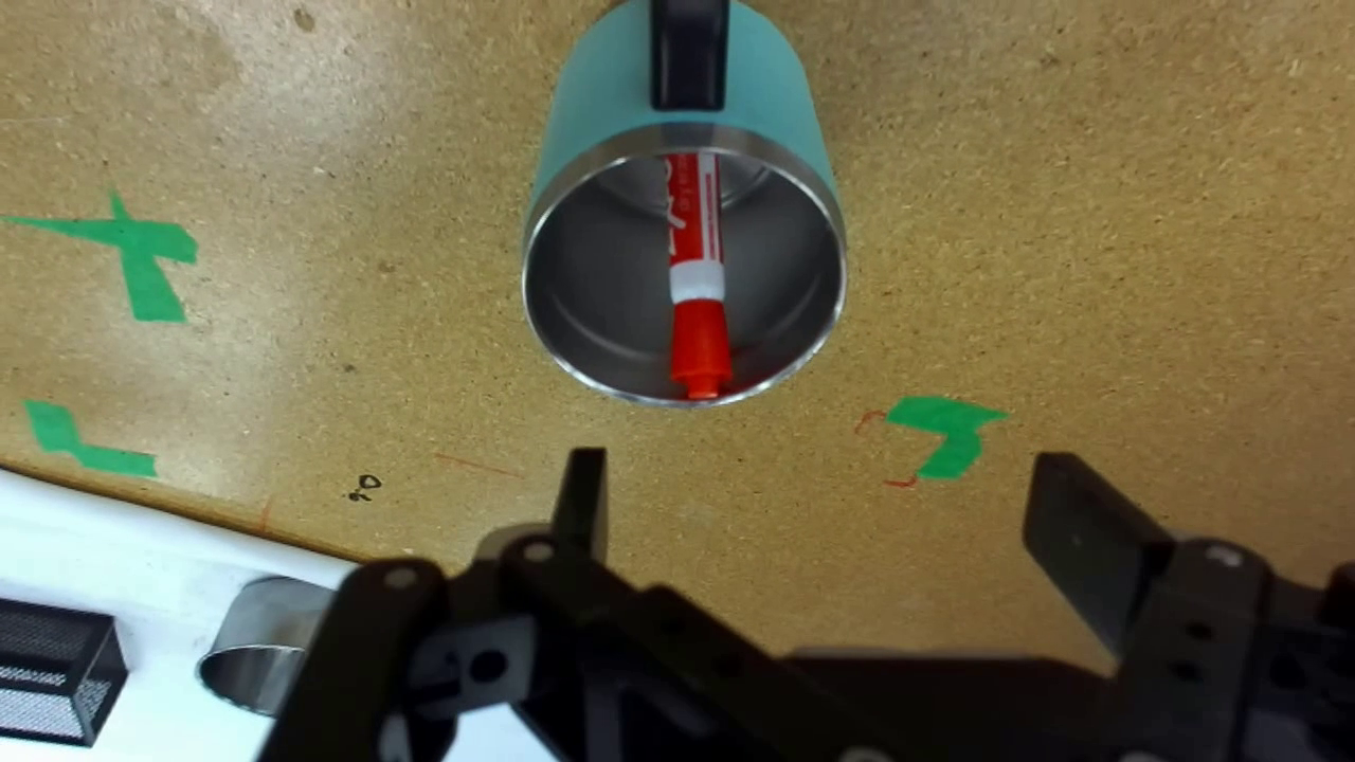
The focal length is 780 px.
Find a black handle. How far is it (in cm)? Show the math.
Pixel: (689, 93)
Edges: (651, 55), (726, 55)
Apparent size = 726 - 651 = 75 px
Actual size ≈ 1.7 cm
Depth = focal length · actual size / apparent size = 780 · 1.7 / 75 = 17.7 cm
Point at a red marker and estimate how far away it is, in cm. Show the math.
Pixel: (703, 372)
Edges: (670, 277), (723, 275)
Apparent size = √((723 - 670)² + (277 - 275)²) = 53 px
Actual size ≈ 1.6 cm
Depth = focal length · actual size / apparent size = 780 · 1.6 / 53 = 23.5 cm
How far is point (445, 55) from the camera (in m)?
0.273
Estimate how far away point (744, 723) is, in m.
0.075
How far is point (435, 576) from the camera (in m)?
0.108
